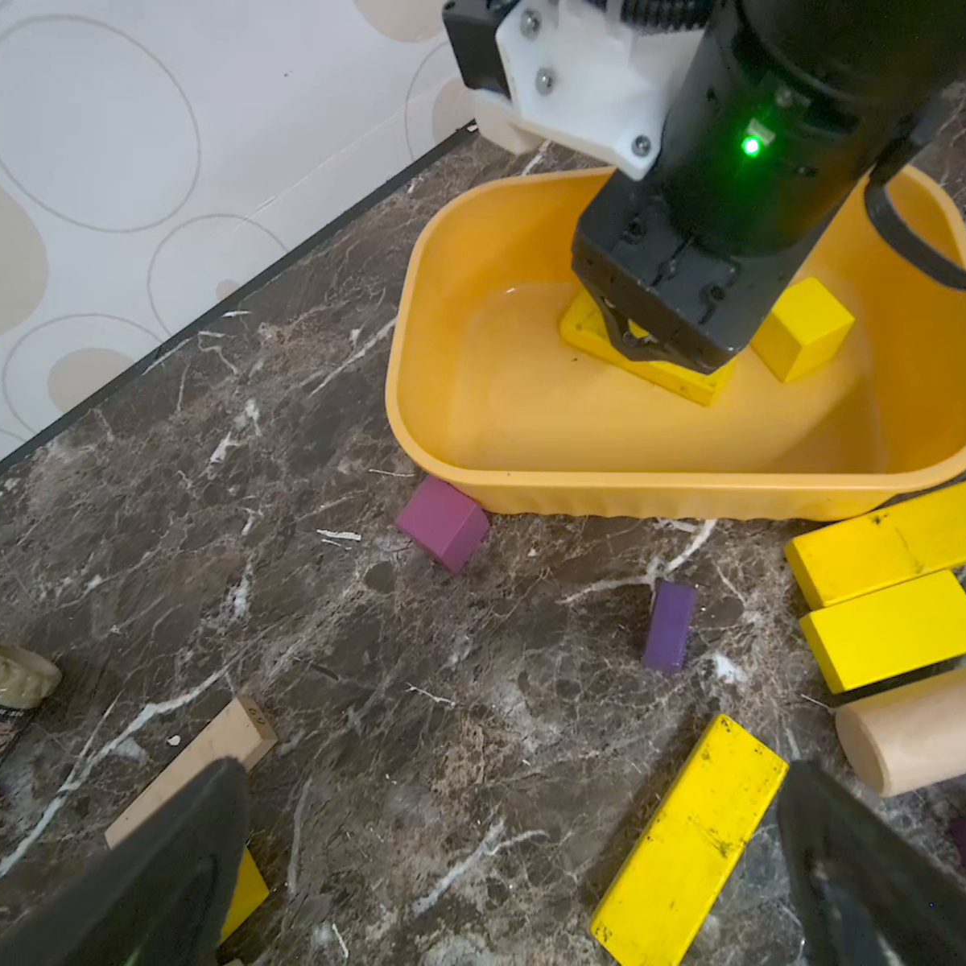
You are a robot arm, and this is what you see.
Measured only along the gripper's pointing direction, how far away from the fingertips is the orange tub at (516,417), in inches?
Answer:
Approx. 8.6 inches.
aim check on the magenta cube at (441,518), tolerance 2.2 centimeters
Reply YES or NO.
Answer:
NO.
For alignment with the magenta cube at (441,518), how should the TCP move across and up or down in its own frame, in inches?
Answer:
1.3 inches to the left, 1.7 inches down.
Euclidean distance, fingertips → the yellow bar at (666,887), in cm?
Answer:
Approx. 14.7 centimeters.
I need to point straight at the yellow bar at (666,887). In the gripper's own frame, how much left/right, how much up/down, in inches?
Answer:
2.2 inches to the right, 5.0 inches down.
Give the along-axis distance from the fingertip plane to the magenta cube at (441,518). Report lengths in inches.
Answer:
Approx. 6.2 inches.
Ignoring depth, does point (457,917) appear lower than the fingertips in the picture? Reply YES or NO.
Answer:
YES.
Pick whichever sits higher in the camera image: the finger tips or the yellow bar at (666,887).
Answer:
The finger tips.
